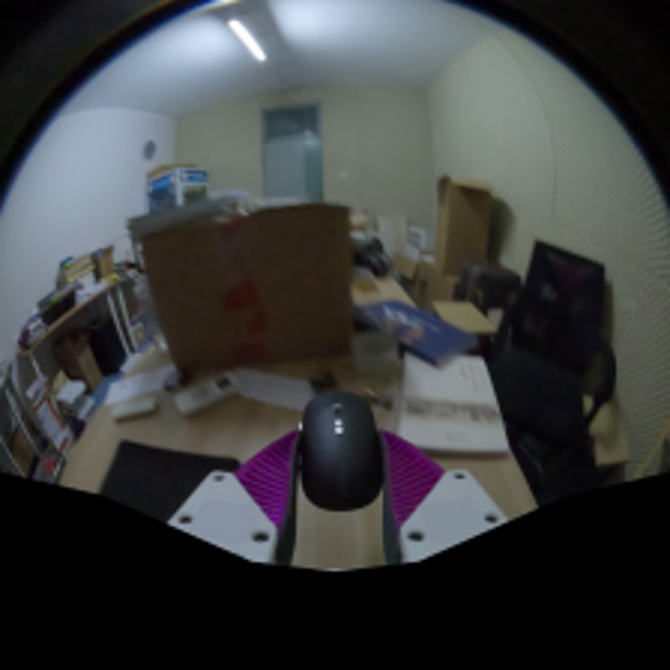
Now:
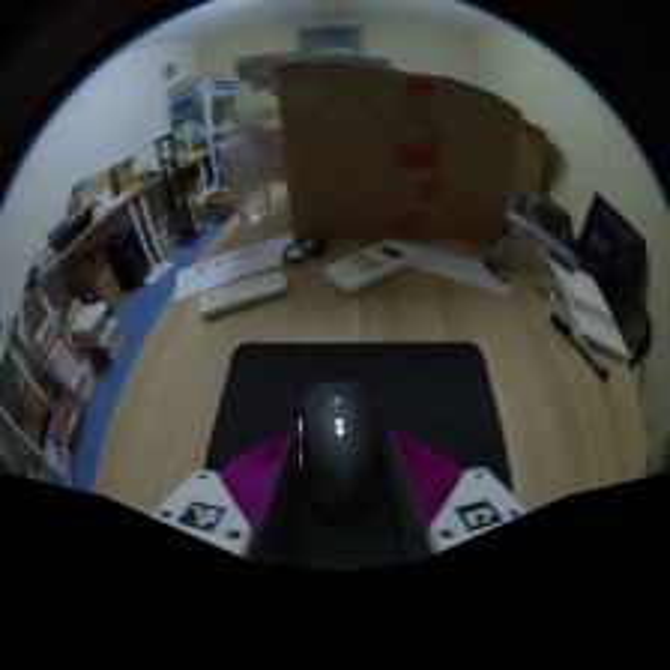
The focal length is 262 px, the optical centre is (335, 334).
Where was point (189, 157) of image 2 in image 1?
hidden
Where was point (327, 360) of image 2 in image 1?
[153, 457]
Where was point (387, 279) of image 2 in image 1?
[215, 405]
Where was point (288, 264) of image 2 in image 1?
[164, 390]
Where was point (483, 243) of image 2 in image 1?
[329, 358]
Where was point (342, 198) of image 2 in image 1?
[195, 340]
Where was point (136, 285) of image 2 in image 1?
[112, 371]
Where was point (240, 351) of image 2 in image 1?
[123, 446]
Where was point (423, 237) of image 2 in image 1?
[267, 362]
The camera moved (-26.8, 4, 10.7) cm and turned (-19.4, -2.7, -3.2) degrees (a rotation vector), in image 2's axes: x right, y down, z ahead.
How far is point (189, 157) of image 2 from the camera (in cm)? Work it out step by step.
Match in image 1: hidden, so can't triangulate
Depth ≈ 189.7 cm
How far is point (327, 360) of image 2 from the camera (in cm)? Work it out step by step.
Match in image 1: (153, 457)
Lens distortion: too large to triangulate
Depth ≈ 24.6 cm
